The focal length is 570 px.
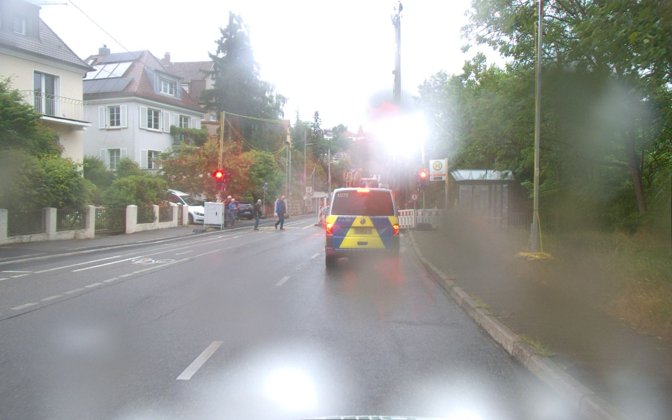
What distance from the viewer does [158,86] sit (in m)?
43.7

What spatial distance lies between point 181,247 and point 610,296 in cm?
1314

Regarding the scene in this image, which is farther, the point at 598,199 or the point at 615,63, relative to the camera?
the point at 598,199

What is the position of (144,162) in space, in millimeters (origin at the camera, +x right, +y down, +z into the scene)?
(-14643, -3132, 42070)

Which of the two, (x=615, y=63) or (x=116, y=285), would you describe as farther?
(x=116, y=285)

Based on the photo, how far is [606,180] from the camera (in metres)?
21.9

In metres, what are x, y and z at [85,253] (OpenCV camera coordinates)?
(-6.82, 1.21, 15.06)

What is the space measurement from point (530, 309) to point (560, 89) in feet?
40.7

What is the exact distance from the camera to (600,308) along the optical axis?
24.4 ft

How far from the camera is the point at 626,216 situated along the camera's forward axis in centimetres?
2041

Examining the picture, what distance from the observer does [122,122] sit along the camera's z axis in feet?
136

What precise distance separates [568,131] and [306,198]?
173ft

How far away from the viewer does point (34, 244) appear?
16887mm

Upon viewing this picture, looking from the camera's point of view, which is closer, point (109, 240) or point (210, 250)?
point (210, 250)

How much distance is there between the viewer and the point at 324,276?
13415mm

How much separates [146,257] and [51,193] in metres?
6.07

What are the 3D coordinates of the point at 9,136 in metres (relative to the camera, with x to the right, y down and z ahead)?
(-12.23, -2.46, 20.81)

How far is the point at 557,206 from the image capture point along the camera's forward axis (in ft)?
80.6

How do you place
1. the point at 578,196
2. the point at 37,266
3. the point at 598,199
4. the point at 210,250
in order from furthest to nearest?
the point at 578,196 → the point at 598,199 → the point at 210,250 → the point at 37,266

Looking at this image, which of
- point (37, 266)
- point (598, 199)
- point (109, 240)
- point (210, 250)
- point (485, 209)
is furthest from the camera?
point (485, 209)

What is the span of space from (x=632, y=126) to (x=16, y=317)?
18.7m

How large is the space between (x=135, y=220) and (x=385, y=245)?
1486 cm

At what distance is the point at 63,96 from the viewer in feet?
97.8
